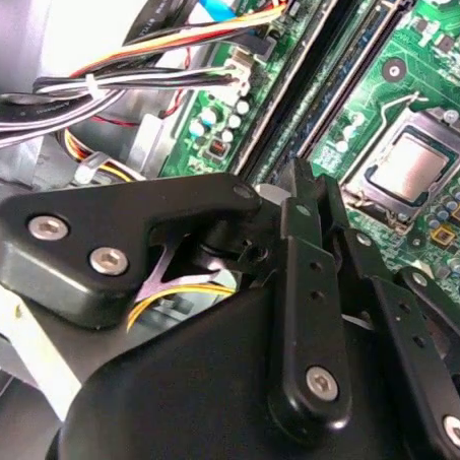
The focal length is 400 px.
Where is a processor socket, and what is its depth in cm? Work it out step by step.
Location: (412, 157)
Opposite edges: (374, 216), (444, 112)
Size in pixels = √((444 - 374)² + (216 - 112)²) = 125 px
True size ≈ 6.9 cm
Distance from the camera = focal length × true size / size in pixels = 400 × 6.9 / 125 = 22.1 cm
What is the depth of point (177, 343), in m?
0.07
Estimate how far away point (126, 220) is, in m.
0.08
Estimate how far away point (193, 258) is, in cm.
11.1
